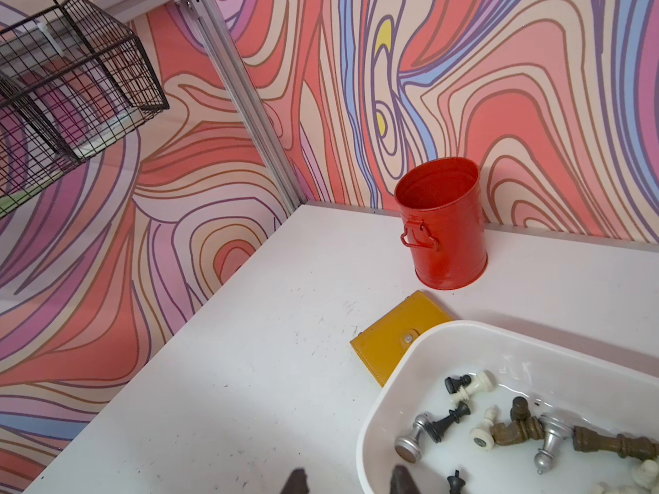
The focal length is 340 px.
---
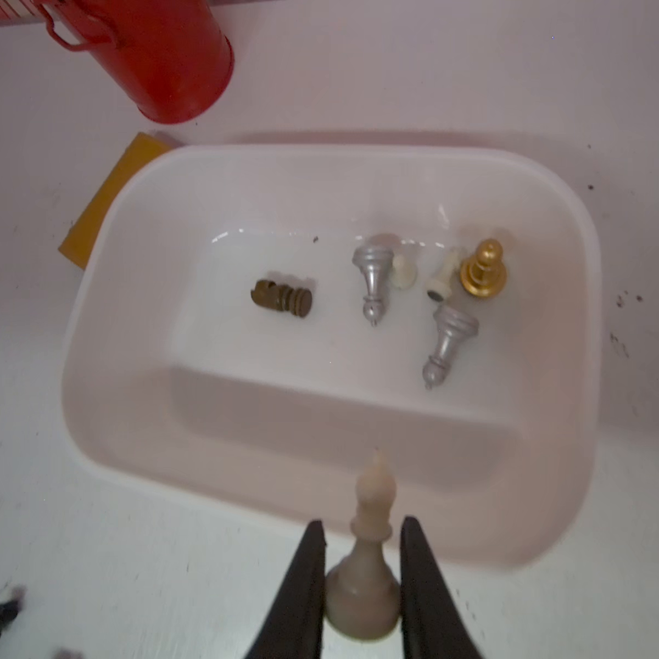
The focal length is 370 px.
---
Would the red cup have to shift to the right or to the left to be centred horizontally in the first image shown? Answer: left
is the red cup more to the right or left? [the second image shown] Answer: left
